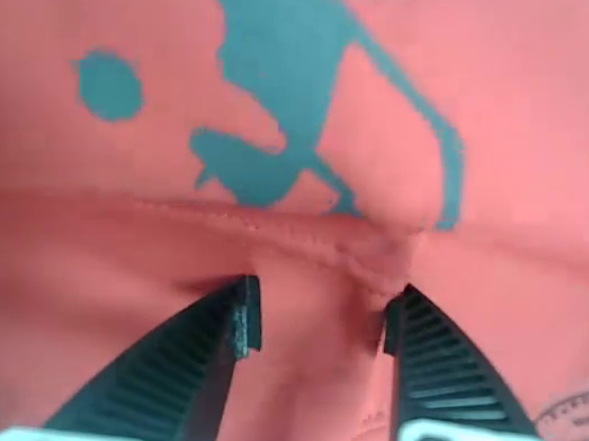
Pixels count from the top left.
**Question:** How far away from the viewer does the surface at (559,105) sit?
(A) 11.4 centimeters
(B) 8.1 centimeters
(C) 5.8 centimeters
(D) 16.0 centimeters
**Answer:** A

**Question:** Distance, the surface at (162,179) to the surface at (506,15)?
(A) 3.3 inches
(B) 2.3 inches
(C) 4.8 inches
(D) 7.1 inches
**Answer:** A

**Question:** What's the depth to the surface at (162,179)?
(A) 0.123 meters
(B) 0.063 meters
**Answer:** A

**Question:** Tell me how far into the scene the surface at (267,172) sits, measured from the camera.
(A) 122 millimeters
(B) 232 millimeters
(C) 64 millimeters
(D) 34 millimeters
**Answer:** A

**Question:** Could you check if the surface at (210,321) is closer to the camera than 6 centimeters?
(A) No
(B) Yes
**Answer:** A

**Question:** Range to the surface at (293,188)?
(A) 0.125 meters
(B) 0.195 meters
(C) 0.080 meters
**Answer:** A

